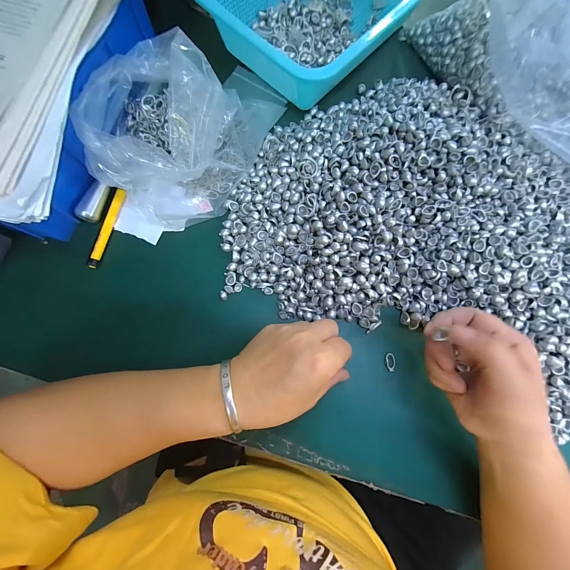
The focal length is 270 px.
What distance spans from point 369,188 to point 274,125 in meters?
0.142

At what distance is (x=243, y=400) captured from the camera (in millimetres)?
201

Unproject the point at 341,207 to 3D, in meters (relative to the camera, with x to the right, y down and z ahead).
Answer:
(0.058, -0.078, 0.275)

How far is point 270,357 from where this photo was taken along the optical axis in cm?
21.6

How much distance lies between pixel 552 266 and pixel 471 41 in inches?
10.35

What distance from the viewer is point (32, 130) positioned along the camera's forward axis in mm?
203

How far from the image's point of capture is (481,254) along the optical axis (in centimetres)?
26.2

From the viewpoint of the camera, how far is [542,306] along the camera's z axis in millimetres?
268

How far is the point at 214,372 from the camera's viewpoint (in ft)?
0.718

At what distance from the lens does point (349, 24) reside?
0.355 metres

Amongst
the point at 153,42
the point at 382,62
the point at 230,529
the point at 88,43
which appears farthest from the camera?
the point at 382,62

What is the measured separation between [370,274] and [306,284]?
66mm

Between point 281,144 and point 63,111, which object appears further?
point 281,144

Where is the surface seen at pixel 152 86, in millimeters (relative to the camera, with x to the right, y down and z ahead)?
(-143, -213, 292)

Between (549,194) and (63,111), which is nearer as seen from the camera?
(63,111)

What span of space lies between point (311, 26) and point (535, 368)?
447mm

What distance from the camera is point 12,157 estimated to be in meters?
0.199

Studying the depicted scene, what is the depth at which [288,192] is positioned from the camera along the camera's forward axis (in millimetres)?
287

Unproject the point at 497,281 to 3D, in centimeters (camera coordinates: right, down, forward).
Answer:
(20.6, -0.3, 26.4)

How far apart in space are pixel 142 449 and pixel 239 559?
0.102 m

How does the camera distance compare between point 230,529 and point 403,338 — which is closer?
point 230,529

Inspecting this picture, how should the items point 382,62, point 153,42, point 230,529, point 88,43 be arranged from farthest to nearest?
point 382,62 > point 153,42 > point 88,43 > point 230,529

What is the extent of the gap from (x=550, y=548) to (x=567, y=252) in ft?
0.826
